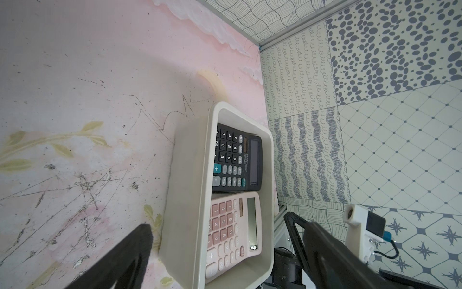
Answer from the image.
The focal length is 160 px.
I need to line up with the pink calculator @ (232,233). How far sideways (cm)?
right by 0.9 cm
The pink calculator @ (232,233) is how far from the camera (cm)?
about 31.5 cm
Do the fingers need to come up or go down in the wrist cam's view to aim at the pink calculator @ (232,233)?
down
